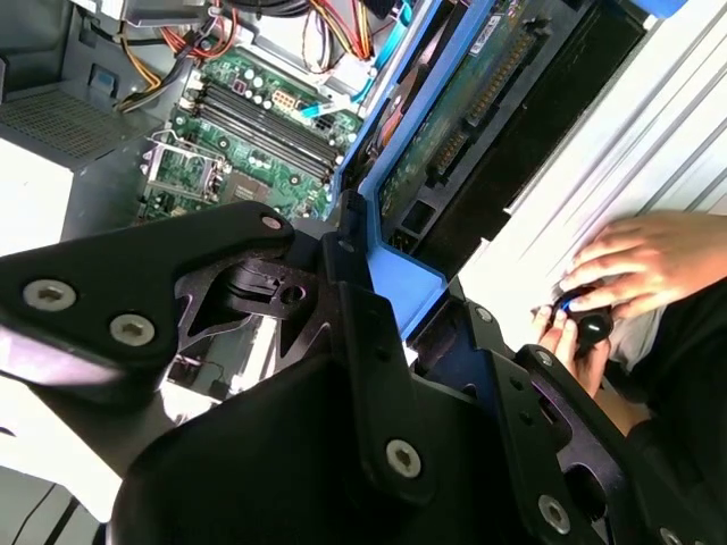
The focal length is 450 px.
### Camera distance of the point at (52, 34)? Use a full sentence.
The point at (52, 34) has a depth from the camera of 373 millimeters.

### Which of these two is further from the camera: the point at (383, 350), the point at (187, 169)? Use a full sentence.
Between the point at (383, 350) and the point at (187, 169), the greater distance from the camera belongs to the point at (187, 169).

### In three-dimensional space, how far apart are the point at (187, 169) and the point at (23, 296)? Use a full sentence.
The real-world distance between the point at (187, 169) and the point at (23, 296) is approximately 408 millimeters.

### From the camera, how far is the point at (256, 103)? Use a full sentence.
The depth of the point at (256, 103) is 402 millimeters.

### Where along the depth axis is the point at (678, 183), counting from the camera? Use a full sentence.
The distance between the lens and the point at (678, 183) is 449 millimeters.

